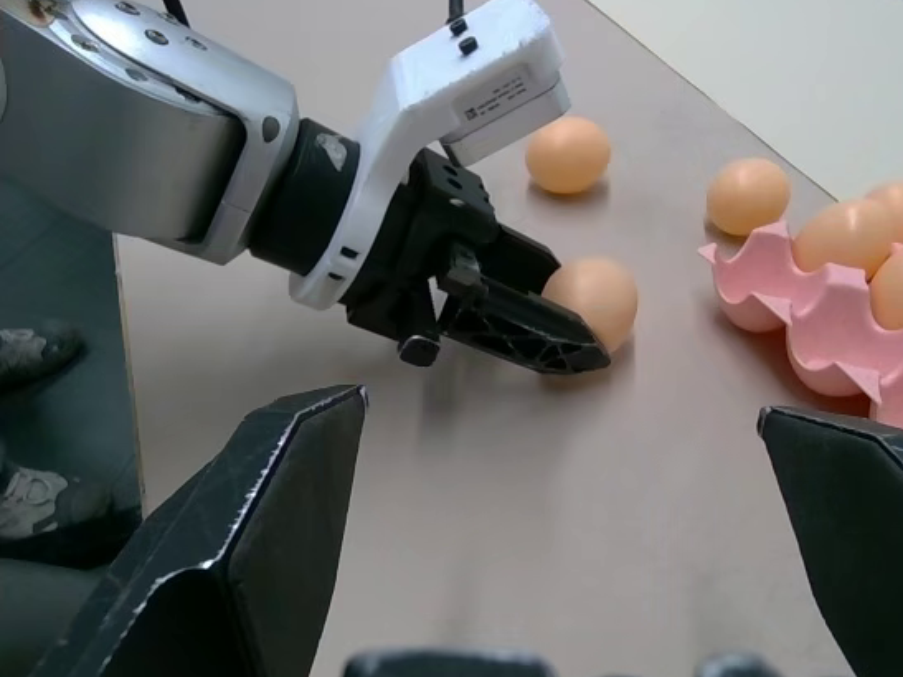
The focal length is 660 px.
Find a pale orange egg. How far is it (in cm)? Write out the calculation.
Location: (750, 192)
Edges: (707, 197), (789, 197)
Apparent size = 789 - 707 = 82 px
Real size ≈ 4.2 cm
Depth = focal length × real size / apparent size = 660 × 4.2 / 82 = 33.8 cm
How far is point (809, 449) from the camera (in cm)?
9.1
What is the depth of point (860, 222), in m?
0.291
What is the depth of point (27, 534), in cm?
93.3
